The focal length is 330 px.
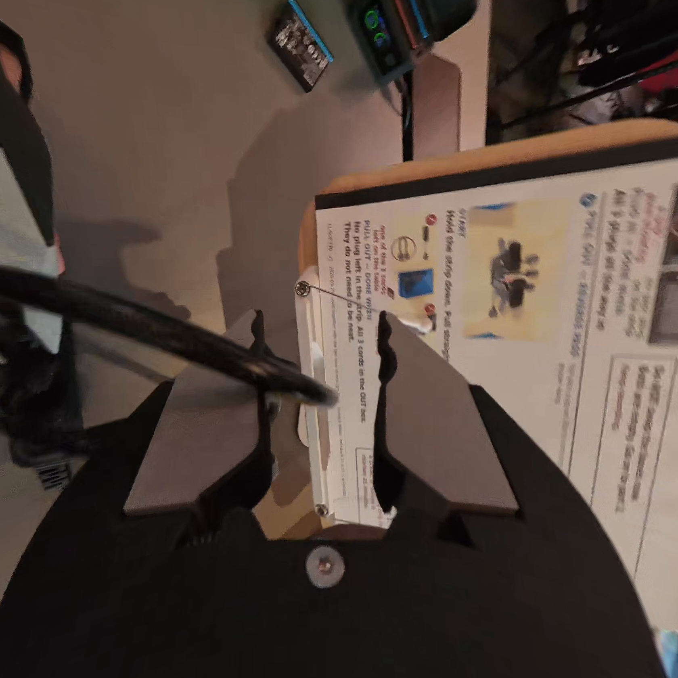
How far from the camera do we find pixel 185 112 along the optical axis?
0.254 metres

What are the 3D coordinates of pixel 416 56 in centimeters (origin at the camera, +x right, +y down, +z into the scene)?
(7.4, -27.8, 33.0)

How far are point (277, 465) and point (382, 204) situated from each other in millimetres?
280

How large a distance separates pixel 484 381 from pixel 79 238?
299 mm

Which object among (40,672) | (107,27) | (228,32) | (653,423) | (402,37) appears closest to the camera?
(40,672)

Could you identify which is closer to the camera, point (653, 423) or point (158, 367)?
point (653, 423)

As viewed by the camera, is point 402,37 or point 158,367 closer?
point 158,367

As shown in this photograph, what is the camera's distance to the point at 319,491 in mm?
269

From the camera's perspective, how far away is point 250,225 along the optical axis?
299 millimetres

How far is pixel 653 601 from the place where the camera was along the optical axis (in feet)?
0.710

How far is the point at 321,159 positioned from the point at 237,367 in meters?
0.317

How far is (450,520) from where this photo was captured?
0.063 m

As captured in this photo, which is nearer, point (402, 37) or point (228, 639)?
point (228, 639)

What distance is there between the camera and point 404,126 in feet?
1.310

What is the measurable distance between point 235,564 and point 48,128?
293 mm

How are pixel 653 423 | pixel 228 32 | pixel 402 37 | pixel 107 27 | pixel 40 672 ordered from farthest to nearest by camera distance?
1. pixel 402 37
2. pixel 228 32
3. pixel 107 27
4. pixel 653 423
5. pixel 40 672

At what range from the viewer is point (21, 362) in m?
0.163

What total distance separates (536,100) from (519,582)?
2547 millimetres

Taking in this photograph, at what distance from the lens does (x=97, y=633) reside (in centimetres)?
4.1

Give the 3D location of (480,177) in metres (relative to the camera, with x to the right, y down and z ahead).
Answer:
(0.082, -0.094, 0.197)

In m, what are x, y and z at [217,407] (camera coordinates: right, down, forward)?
(-0.032, 0.018, 0.082)

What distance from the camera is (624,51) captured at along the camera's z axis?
1.642 m

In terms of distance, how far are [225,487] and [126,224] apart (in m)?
0.253
